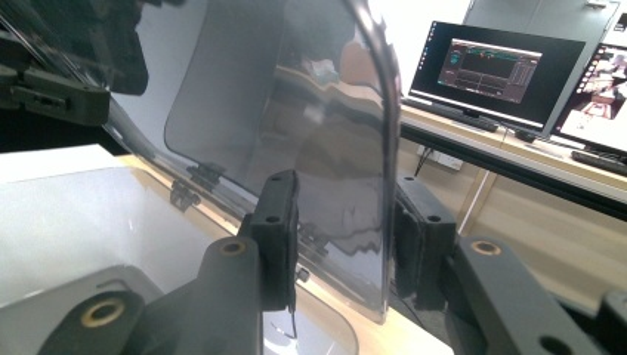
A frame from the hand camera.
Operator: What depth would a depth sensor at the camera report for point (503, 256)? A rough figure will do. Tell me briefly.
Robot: Approximately 7 cm.
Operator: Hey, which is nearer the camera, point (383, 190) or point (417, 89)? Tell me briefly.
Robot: Should be point (383, 190).
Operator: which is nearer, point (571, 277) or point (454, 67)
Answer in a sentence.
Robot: Point (571, 277) is closer.
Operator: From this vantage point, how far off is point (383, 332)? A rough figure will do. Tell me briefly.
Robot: Maybe 31 cm.
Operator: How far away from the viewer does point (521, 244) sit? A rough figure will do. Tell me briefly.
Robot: Looks like 117 cm.
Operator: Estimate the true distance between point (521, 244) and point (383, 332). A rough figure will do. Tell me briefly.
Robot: Straight line: 110 cm.
